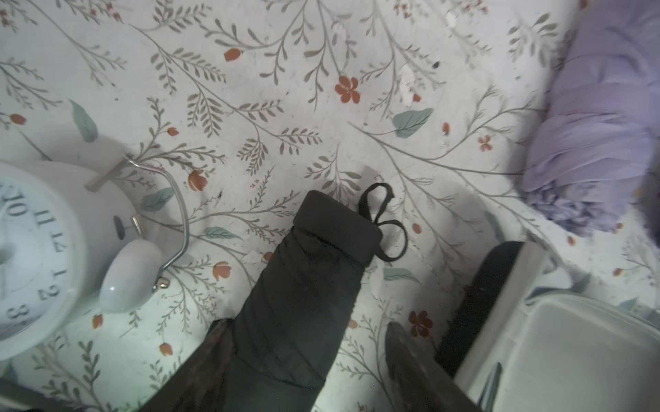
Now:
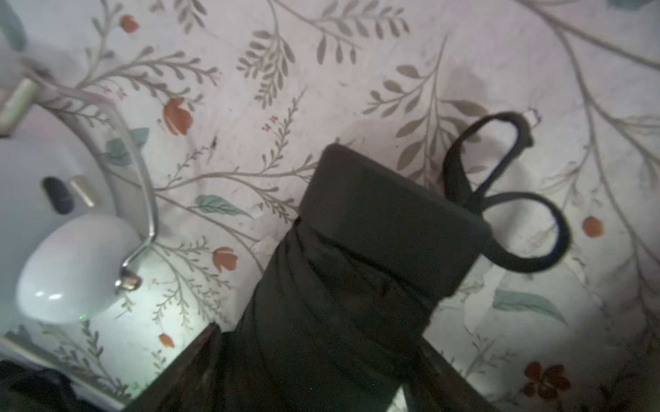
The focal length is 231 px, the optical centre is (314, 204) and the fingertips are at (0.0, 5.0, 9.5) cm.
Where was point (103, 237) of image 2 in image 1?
[151, 251]
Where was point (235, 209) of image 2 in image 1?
[231, 234]
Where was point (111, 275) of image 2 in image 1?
[152, 277]
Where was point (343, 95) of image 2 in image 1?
[293, 169]
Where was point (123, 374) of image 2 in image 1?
[116, 396]
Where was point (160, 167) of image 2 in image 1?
[181, 210]
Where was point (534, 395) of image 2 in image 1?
[417, 334]
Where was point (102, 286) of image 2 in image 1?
[145, 285]
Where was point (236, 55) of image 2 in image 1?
[236, 149]
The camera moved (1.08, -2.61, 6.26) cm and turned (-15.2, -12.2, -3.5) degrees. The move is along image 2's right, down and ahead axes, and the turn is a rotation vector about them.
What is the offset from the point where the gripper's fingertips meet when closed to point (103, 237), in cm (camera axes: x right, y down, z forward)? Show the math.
Match in image 1: (151, 251)
Lens distortion: small
Without the rotation = (151, 251) rotated by (15.2, 12.2, 3.5) degrees = (217, 180)
Disparity in x = 217 − 103 = 114 px
Pixels from centre = 217 − 314 = -97 px
Depth = (focal length × move right − pixels from centre × move ahead) ÷ disparity = (231 × 1.08 − (-97) × 6.26) ÷ 114 = (249.48 − (-607.22)) ÷ 114 = 856.7 ÷ 114 = 7.5 cm
Right of the camera = (x − centre x) × depth ÷ focal length = (103 − 314) × 7.5 ÷ 231 = -6.9 cm
Down from the camera = (y − centre y) × depth ÷ focal length = (237 − 204) × 7.5 ÷ 231 = 1.1 cm
From the fingertips = (right, down, depth) − fingertips = (-6.9, 1.1, 7.5) − (0.0, 5.0, 9.5) = (-6.9, -3.9, -2.0) cm
Between the fingers? no
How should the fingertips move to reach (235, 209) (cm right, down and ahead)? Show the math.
Match in image 1: (231, 234)
Lens distortion: small
Without the rotation = (231, 234) rotated by (15.2, 12.2, 3.5) degrees = (284, 169)
Disparity in x = 284 − 235 = 49 px
Pixels from centre = 284 − 314 = -30 px
Depth = (focal length × move right − pixels from centre × move ahead) ÷ disparity = (231 × 1.08 − (-30) × 6.26) ÷ 49 = (249.48 − (-187.8)) ÷ 49 = 437.28 ÷ 49 = 8.9 cm
Right of the camera = (x − centre x) × depth ÷ focal length = (235 − 314) × 8.9 ÷ 231 = -3.0 cm
Down from the camera = (y − centre y) × depth ÷ focal length = (209 − 204) × 8.9 ÷ 231 = 0.2 cm
From the fingertips = (right, down, depth) − fingertips = (-3.0, 0.2, 8.9) − (0.0, 5.0, 9.5) = (-3.0, -4.8, -0.6) cm
Between the fingers? no
